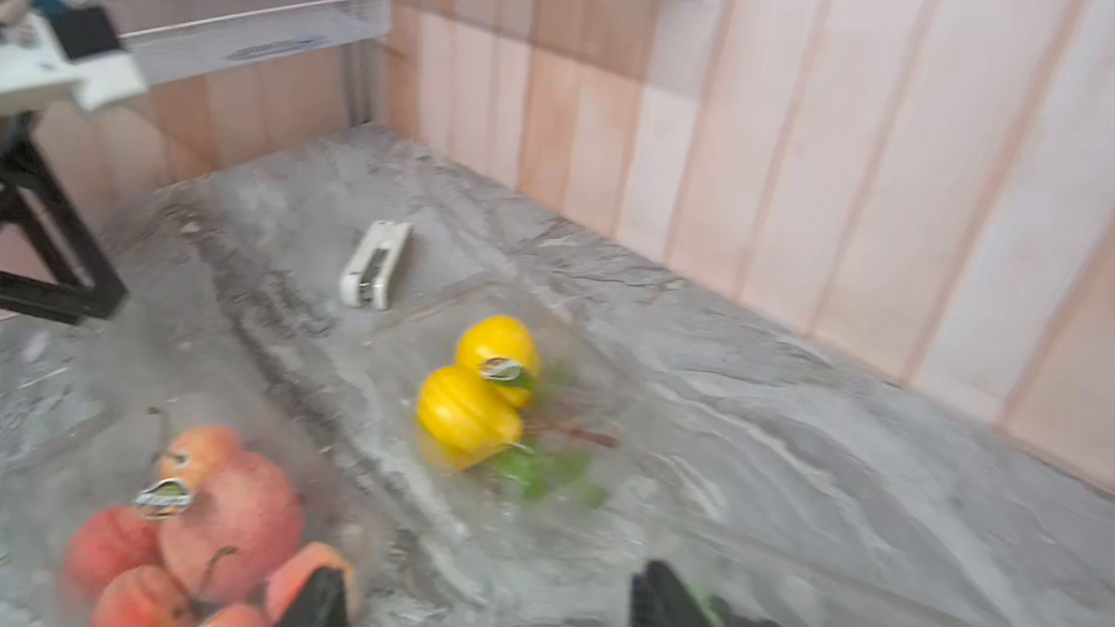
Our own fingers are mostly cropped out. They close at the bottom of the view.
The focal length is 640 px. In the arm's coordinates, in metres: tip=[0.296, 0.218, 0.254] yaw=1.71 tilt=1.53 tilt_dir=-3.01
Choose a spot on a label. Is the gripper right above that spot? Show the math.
Label: at (161, 497)
Going straight down, the gripper lands: below the picture
Error right in the picture ≈ -0.178 m
Error up in the picture ≈ 0.185 m
Picture right, in the arm's axes = (cos(yaw), sin(yaw)) = (cos(1.71), sin(1.71)) = (-0.139, 0.990)
Picture up, in the arm's axes = (-sin(yaw), cos(yaw)) = (-0.990, -0.139)
Move = error right · picture right + error up · picture up = -0.178 · (-0.139, 0.990) + 0.185 · (-0.990, -0.139) = (-0.158, -0.202) m
New position = tip + move = (0.296, 0.218) + (-0.158, -0.202) = (0.138, 0.016) m
Distance to move = √((-0.158)² + (-0.202)²) = 0.256 m
Lined up (within 0.02 m)? 0.256 ≥ 0.02, so no
